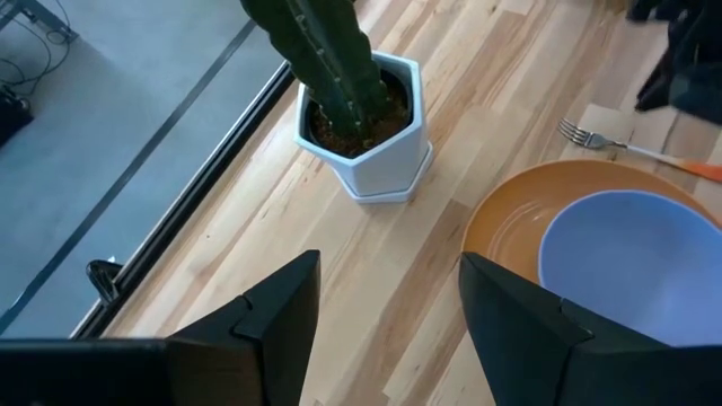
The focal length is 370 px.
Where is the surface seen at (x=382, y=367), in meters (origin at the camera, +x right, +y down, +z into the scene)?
(0.021, 0.175, 0.397)

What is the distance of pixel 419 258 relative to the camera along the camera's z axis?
434 millimetres

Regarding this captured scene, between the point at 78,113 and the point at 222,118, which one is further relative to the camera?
the point at 78,113

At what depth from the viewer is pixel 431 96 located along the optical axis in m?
0.52

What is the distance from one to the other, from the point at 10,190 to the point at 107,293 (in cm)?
224.5

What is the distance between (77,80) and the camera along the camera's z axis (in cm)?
228.5

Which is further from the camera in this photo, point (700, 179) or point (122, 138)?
point (122, 138)

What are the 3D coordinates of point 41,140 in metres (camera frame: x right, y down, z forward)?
(-1.912, -0.391, 2.139)

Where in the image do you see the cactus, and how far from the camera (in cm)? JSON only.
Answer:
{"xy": [319, 62], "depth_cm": 27.7}

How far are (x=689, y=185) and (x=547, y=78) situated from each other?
0.21m

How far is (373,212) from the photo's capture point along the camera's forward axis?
47.1cm

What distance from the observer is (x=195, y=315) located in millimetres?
471

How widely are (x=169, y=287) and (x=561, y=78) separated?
599mm

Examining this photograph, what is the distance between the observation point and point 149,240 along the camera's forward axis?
1.696ft

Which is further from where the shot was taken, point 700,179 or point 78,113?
point 78,113

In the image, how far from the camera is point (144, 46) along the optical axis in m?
2.28

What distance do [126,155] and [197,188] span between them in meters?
1.76

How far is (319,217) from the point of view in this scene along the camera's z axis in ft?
1.59
